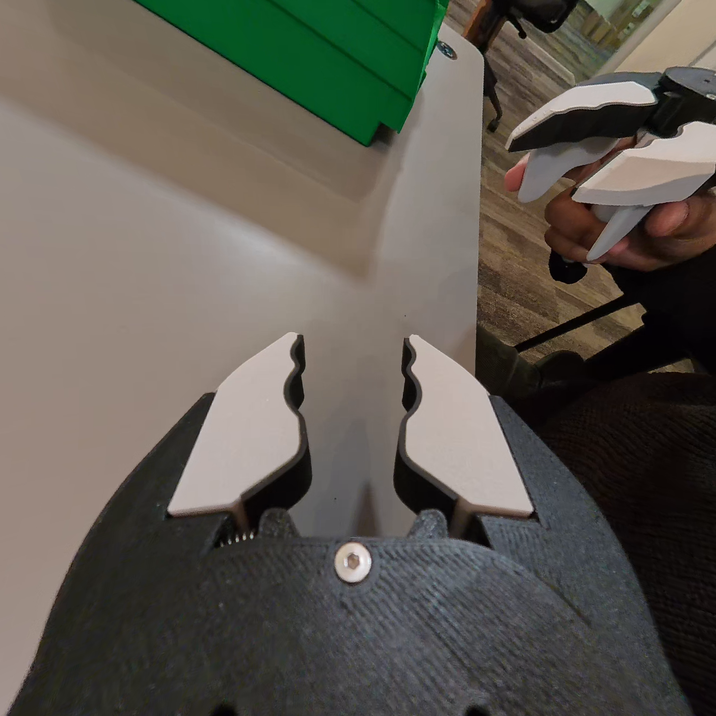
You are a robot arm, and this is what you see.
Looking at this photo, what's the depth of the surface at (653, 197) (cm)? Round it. 13 cm
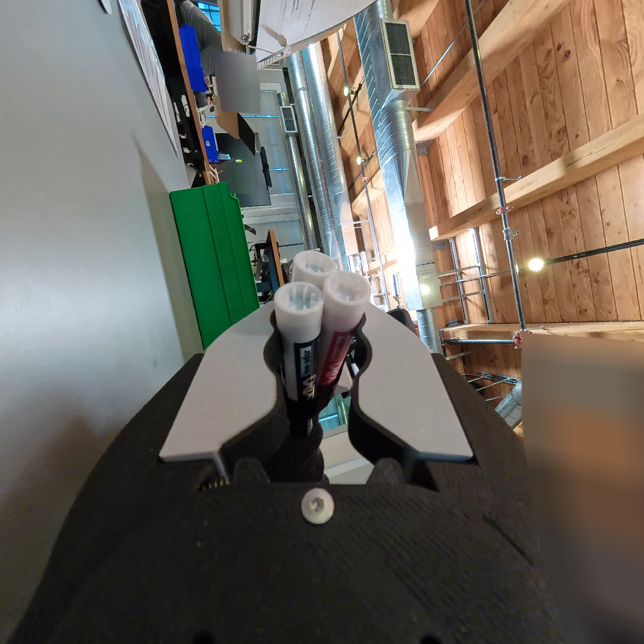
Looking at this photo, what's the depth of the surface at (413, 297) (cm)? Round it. 310 cm
